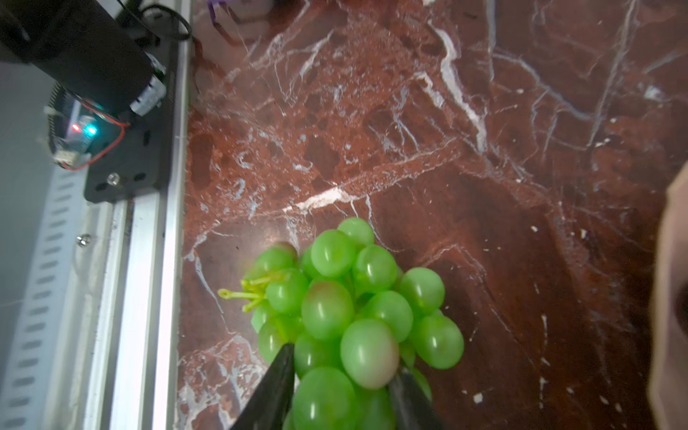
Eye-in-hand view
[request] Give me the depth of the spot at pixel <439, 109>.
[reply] about 18.5 cm
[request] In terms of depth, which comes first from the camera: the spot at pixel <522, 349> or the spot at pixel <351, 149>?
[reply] the spot at pixel <522, 349>
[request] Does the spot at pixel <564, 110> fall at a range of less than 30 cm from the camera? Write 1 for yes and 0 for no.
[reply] 1
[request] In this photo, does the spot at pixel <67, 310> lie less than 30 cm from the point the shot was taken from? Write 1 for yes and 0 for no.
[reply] 1
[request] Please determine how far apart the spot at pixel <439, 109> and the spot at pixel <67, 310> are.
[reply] about 31.3 cm
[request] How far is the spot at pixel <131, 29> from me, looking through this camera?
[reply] about 25.1 cm
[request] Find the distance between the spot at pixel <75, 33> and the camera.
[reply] about 16.4 cm
